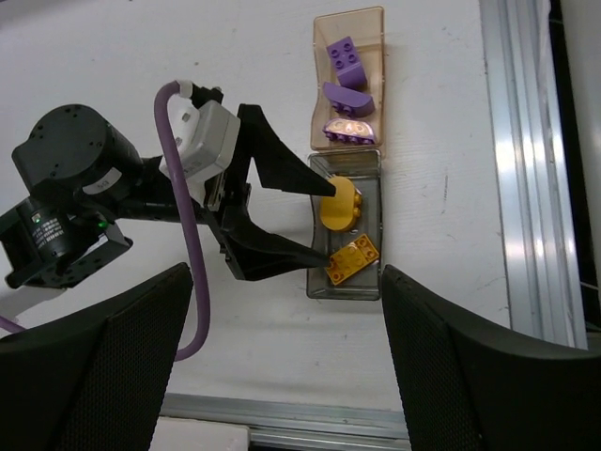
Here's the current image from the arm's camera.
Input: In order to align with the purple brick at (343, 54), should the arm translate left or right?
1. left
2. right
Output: 2
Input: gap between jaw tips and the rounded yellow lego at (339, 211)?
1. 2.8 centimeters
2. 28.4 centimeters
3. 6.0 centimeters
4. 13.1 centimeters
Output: 2
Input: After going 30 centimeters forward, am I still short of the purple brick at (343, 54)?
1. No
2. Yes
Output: 2
